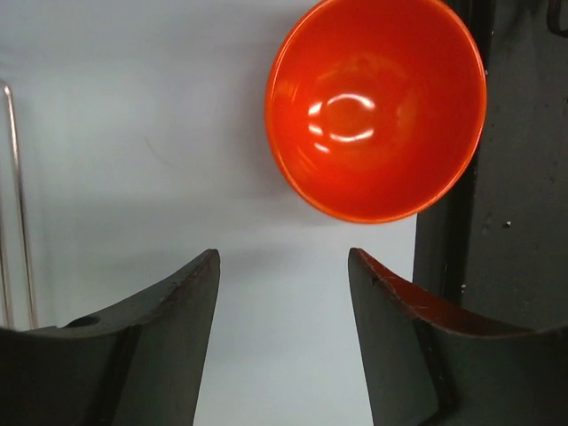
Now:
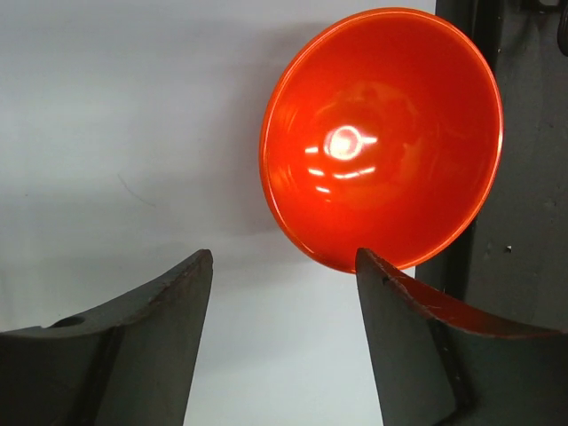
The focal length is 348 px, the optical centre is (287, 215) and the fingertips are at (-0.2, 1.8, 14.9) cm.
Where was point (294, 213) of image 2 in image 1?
[302, 175]
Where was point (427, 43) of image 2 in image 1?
[417, 14]
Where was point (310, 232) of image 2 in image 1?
[317, 190]
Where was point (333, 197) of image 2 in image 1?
[336, 160]
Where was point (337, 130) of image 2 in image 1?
[335, 97]
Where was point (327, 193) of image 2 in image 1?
[331, 156]
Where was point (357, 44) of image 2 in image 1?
[349, 17]
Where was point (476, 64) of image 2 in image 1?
[460, 35]
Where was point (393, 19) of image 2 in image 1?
out of view
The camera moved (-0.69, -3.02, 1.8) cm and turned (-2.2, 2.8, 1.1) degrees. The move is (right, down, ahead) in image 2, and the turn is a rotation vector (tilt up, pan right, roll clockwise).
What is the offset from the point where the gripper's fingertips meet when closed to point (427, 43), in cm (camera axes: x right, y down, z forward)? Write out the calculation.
In image 1: (417, 14)
Lens distortion: small
Without the rotation = (417, 14) rotated by (2.2, -2.8, -1.1) degrees = (397, -3)
Parallax in y = -3 - 43 = -46 px
Pixels from centre = -3 - 215 = -218 px
Depth = (focal length * move down - pixels from centre * move ahead) / parallax = (348 * (-3.02) - (-218) * 1.8) / (-46) = (-1050.96 - (-392.4)) / (-46) = -658.56 / (-46) = 14.3 cm
Right of the camera = (x - centre x) * depth / focal length = (427 - 287) * 14.3 / 348 = 5.8 cm
Down from the camera = (y - centre y) * depth / focal length = (43 - 215) * 14.3 / 348 = -7.1 cm
From the fingertips = (right, down, depth) - fingertips = (5.8, -7.1, 14.3) - (-0.2, 1.8, 14.9) = (6.0, -8.9, -0.6) cm
Between the fingers? no
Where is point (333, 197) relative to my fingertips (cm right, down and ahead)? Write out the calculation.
In image 1: (336, 160)
Lens distortion: small
Without the rotation = (336, 160) rotated by (2.2, -2.8, -1.1) degrees = (318, 146)
Parallax in y = 146 - 197 = -51 px
Pixels from centre = 146 - 215 = -69 px
Depth = (focal length * move down - pixels from centre * move ahead) / parallax = (348 * (-3.02) - (-69) * 1.8) / (-51) = (-1050.96 - (-124.2)) / (-51) = -926.76 / (-51) = 18.2 cm
Right of the camera = (x - centre x) * depth / focal length = (333 - 287) * 18.2 / 348 = 2.4 cm
Down from the camera = (y - centre y) * depth / focal length = (197 - 215) * 18.2 / 348 = -0.9 cm
From the fingertips = (right, down, depth) - fingertips = (2.4, -0.9, 18.2) - (-0.2, 1.8, 14.9) = (2.6, -2.7, 3.3) cm
Between the fingers? no
